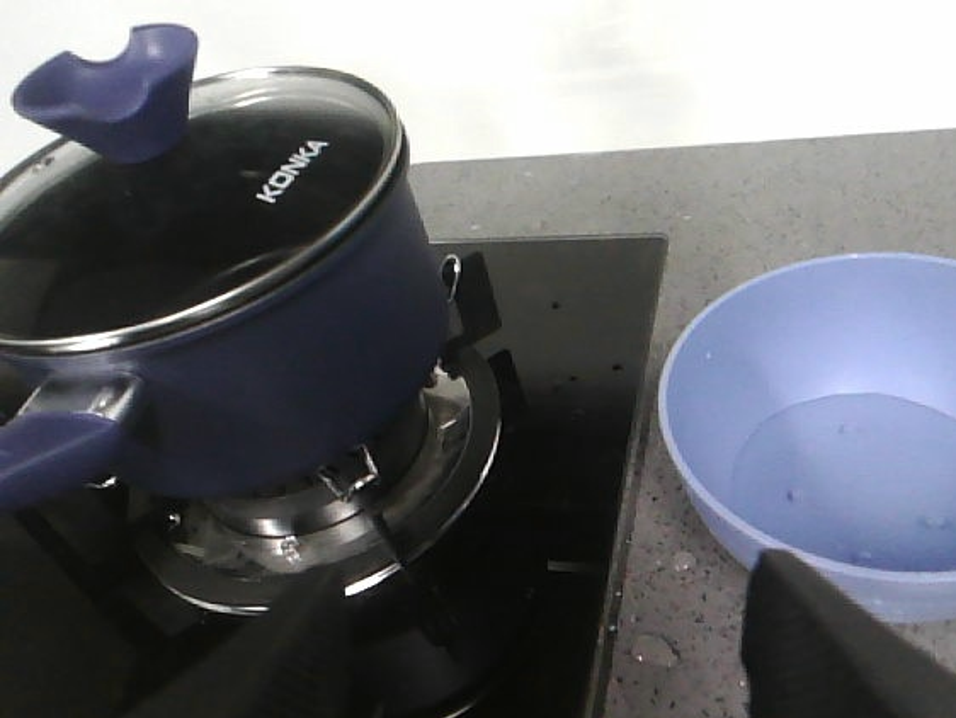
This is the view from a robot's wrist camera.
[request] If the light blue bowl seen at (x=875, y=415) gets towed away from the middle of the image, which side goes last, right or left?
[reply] left
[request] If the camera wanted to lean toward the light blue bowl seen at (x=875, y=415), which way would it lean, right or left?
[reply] right
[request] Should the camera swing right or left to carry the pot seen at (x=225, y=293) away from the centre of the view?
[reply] right
